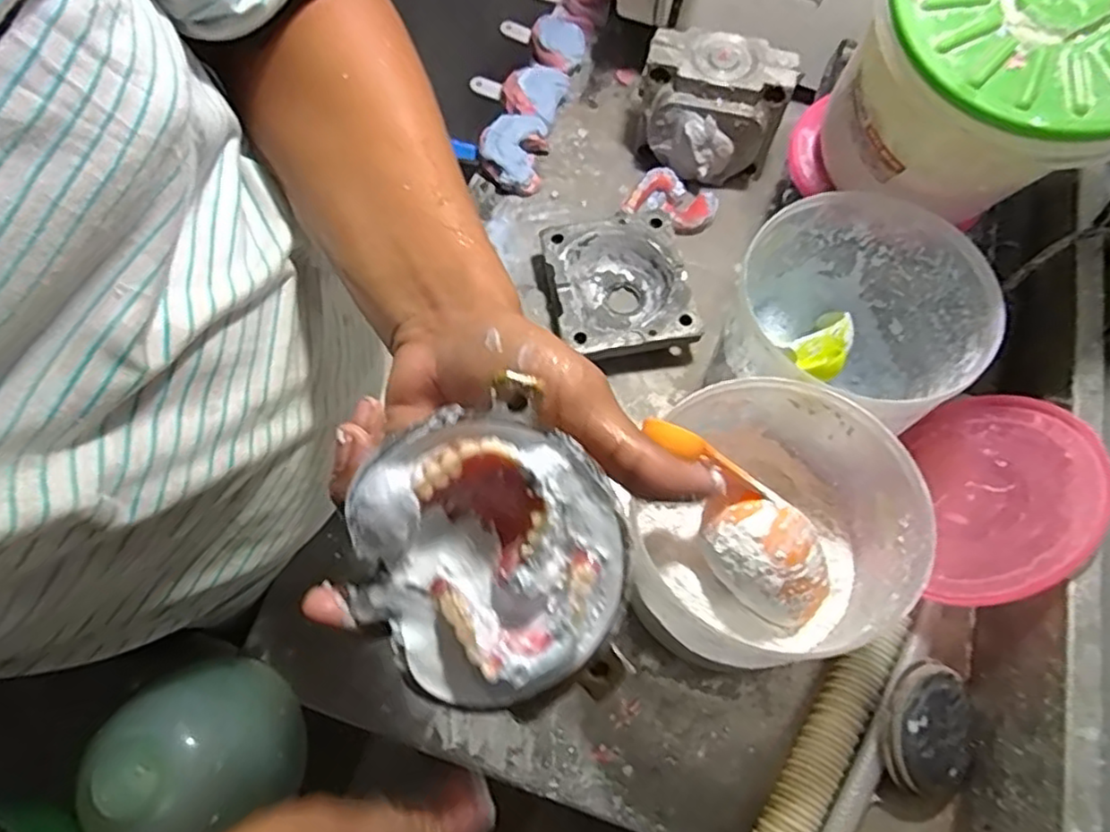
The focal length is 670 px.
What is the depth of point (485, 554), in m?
0.229
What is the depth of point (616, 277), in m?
0.563
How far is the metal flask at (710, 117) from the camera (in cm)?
61.6
